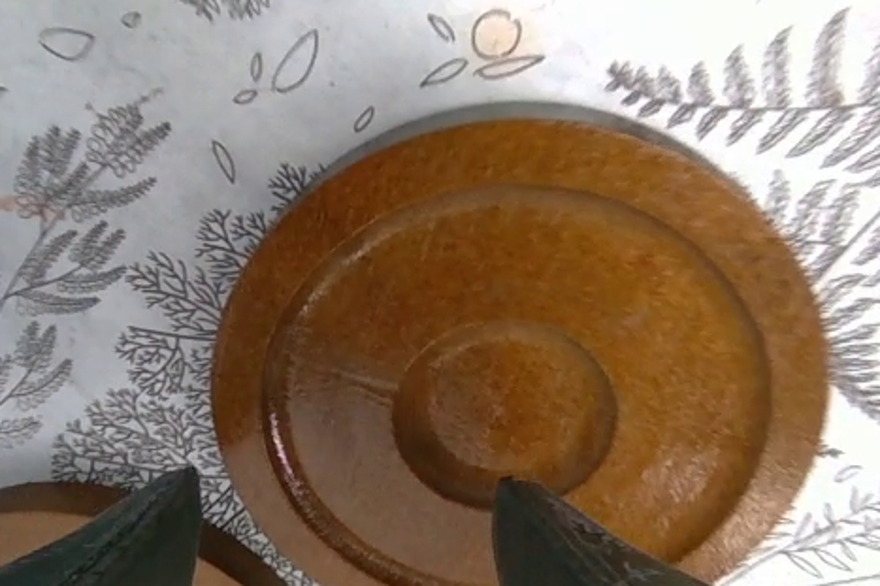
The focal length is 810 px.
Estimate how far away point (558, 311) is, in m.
0.141
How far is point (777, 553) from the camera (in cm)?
16.9
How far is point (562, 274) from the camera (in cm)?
13.7
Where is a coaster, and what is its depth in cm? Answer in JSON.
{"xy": [521, 309], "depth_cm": 14.2}
